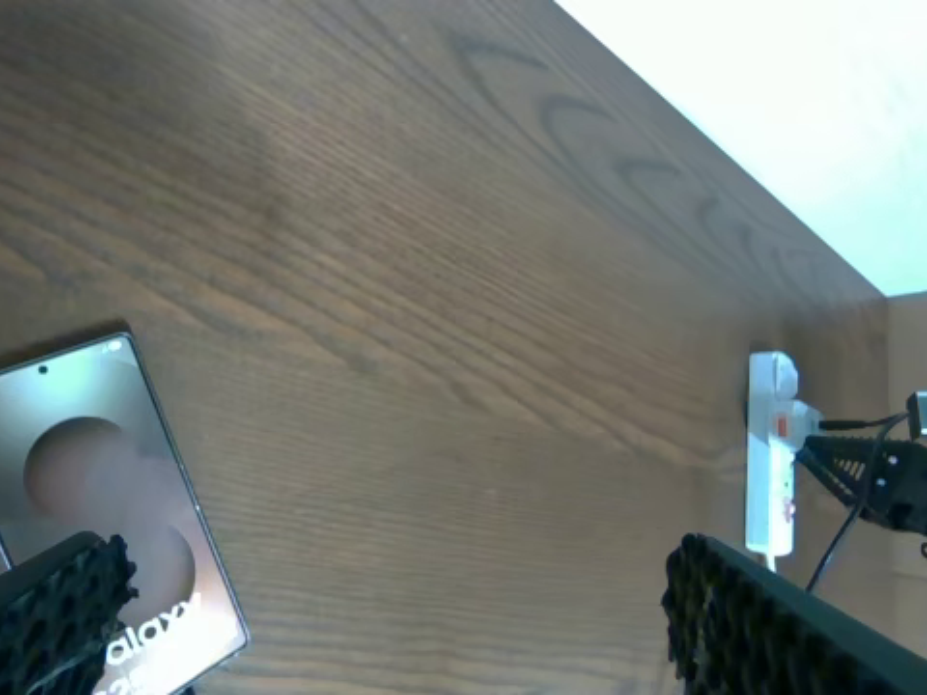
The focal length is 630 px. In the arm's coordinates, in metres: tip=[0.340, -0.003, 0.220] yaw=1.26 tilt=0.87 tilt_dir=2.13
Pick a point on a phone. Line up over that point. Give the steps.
Phone: at (56, 425)
Where the gripper would land: (80, 490)
Error right in the image ≈ -0.011 m
Error up in the image ≈ 0.027 m
Image right, in the arm's axes = (cos(yaw), sin(yaw)) = (cos(1.26), sin(1.26)) = (0.306, 0.952)
Image up, in the arm's axes = (-sin(yaw), cos(yaw)) = (-0.952, 0.306)
Move = error right * image right + error up * image up = -0.011 * (0.306, 0.952) + 0.027 * (-0.952, 0.306) = (-0.029, -0.002) m
New position = tip + move = (0.340, -0.003) + (-0.029, -0.002) = (0.311, -0.005) m
Distance to move = sqrt((-0.029)^2 + (-0.002)^2) = 0.029 m
Lined up already (within 0.02 m)? 0.029 >= 0.02, so no
